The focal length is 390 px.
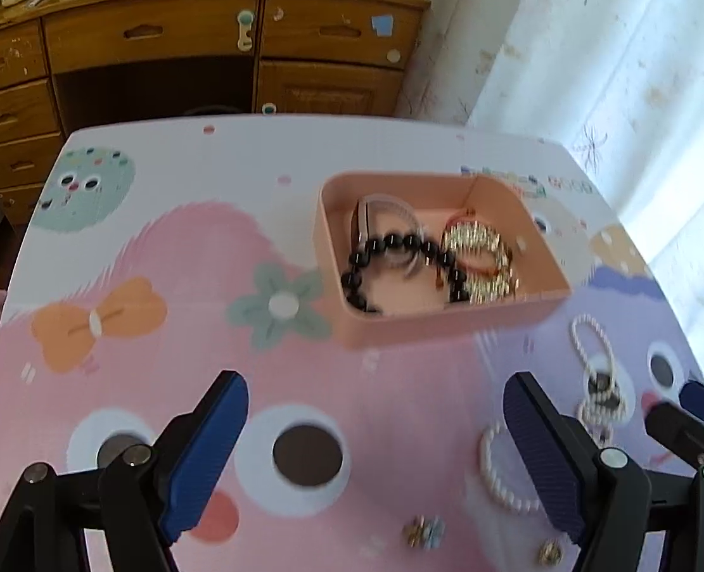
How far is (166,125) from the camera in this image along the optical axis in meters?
0.363

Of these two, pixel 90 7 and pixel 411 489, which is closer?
pixel 411 489

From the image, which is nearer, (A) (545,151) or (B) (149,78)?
(A) (545,151)

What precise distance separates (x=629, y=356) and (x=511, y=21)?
1.596 feet

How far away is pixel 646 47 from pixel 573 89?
6.31 inches

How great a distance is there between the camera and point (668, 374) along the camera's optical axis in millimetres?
296

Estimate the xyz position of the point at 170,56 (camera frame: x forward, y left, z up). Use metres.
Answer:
(0.652, 0.388, 0.476)

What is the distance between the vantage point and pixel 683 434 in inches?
4.60

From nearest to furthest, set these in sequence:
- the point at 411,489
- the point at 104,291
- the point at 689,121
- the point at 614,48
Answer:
the point at 411,489 < the point at 104,291 < the point at 689,121 < the point at 614,48

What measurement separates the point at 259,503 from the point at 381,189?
24.8cm

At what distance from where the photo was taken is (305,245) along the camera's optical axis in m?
0.304

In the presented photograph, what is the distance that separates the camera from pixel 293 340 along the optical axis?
258mm

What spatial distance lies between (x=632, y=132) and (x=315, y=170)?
0.393 m

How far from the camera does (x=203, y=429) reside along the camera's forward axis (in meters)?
0.081

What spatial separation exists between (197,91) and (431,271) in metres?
1.037

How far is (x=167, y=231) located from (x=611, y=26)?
617mm

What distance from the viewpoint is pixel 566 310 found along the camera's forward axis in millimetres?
316

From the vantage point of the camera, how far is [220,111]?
1.048m

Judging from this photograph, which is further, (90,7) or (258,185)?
(90,7)

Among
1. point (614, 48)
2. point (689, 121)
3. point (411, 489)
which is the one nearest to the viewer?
point (411, 489)

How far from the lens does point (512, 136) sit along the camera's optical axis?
18.95 inches

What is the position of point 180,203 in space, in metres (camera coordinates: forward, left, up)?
(0.306, 0.148, 0.069)

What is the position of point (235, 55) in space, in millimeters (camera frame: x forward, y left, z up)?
(697, 254, 486)
